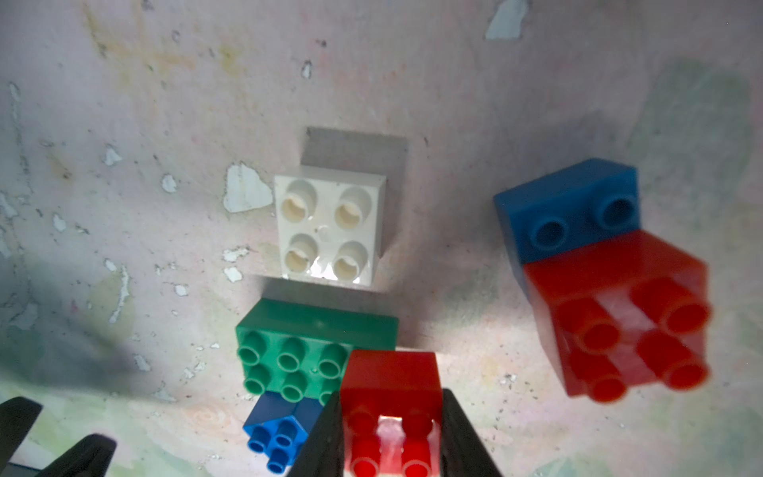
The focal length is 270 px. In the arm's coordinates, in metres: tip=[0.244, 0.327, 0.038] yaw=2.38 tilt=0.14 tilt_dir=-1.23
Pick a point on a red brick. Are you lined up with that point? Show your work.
Red brick: at (390, 383)
Where the gripper would land: (384, 398)
Gap right in the image ≈ 0.002 m
Gap up in the image ≈ 0.012 m
Image right, in the arm's axes = (cos(yaw), sin(yaw)) = (cos(2.38), sin(2.38)) = (-0.724, 0.690)
Image up, in the arm's axes = (-sin(yaw), cos(yaw)) = (-0.690, -0.724)
Move = gap right × image right + gap up × image up = 0.002 × (-0.724, 0.690) + 0.012 × (-0.690, -0.724) = (-0.010, -0.007) m
New position = tip + move = (0.244, 0.327) + (-0.010, -0.007) = (0.234, 0.320) m
Length of the move = √((-0.010)² + (-0.007)²) = 0.012 m
Lined up (within 0.02 m)? 0.012 < 0.02, so yes
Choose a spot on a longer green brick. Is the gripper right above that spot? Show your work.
Longer green brick: at (305, 356)
Where the gripper would land: (384, 398)
Gap right in the image ≈ -0.035 m
Gap up in the image ≈ 0.002 m
Image right, in the arm's axes = (cos(yaw), sin(yaw)) = (cos(2.38), sin(2.38)) = (-0.724, 0.690)
Image up, in the arm's axes = (-sin(yaw), cos(yaw)) = (-0.690, -0.724)
Move = gap right × image right + gap up × image up = -0.035 × (-0.724, 0.690) + 0.002 × (-0.690, -0.724) = (0.024, -0.026) m
New position = tip + move = (0.244, 0.327) + (0.024, -0.026) = (0.268, 0.301) m
Length of the move = √(0.024² + (-0.026)²) = 0.035 m
Lined up (within 0.02 m)? 0.035 ≥ 0.02, so no
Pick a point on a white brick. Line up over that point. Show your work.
White brick: at (330, 225)
Where the gripper would land: (384, 398)
Gap right in the image ≈ -0.019 m
Gap up in the image ≈ 0.056 m
Image right, in the arm's axes = (cos(yaw), sin(yaw)) = (cos(2.38), sin(2.38)) = (-0.724, 0.690)
Image up, in the arm's axes = (-sin(yaw), cos(yaw)) = (-0.690, -0.724)
Move = gap right × image right + gap up × image up = -0.019 × (-0.724, 0.690) + 0.056 × (-0.690, -0.724) = (-0.025, -0.054) m
New position = tip + move = (0.244, 0.327) + (-0.025, -0.054) = (0.219, 0.273) m
Length of the move = √((-0.025)² + (-0.054)²) = 0.060 m
Lined up before the move (within 0.02 m)? 0.060 ≥ 0.02, so no
